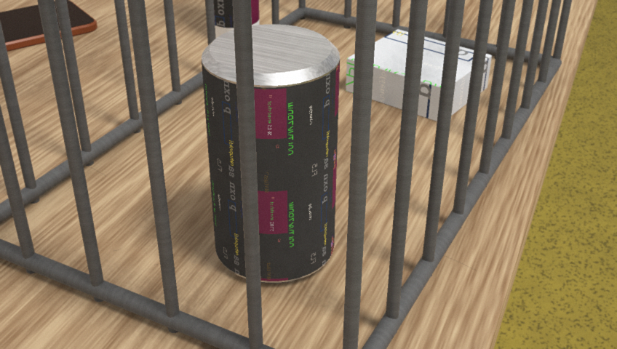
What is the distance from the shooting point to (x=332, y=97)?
367mm

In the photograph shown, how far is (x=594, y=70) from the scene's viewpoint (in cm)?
252.5

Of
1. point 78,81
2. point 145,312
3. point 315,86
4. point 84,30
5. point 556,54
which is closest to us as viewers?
point 315,86

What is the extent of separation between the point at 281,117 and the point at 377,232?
0.125 m

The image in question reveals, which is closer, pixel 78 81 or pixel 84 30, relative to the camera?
pixel 78 81

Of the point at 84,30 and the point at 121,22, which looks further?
the point at 84,30

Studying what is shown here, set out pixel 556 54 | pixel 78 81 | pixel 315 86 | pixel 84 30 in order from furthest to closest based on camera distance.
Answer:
pixel 84 30
pixel 556 54
pixel 78 81
pixel 315 86

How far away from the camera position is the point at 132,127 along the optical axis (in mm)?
534

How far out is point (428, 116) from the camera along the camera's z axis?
56.3 cm

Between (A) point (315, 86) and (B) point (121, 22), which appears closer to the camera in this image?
(A) point (315, 86)

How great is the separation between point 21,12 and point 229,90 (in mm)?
444

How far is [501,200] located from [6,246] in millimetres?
288

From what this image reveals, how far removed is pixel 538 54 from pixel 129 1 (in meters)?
0.333

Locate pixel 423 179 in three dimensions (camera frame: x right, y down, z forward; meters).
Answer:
(0.074, 0.003, 0.496)

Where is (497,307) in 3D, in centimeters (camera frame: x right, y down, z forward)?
(9.6, 6.8, 39.6)

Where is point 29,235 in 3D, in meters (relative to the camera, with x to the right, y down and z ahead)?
(-0.146, 0.032, 0.405)

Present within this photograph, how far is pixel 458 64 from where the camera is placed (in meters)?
0.577

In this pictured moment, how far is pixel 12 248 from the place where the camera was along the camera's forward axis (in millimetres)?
417

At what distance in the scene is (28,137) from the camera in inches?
21.23

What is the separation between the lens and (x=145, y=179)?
494mm

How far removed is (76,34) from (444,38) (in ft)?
1.062

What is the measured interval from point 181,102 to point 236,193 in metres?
0.220

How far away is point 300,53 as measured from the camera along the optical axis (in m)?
0.363
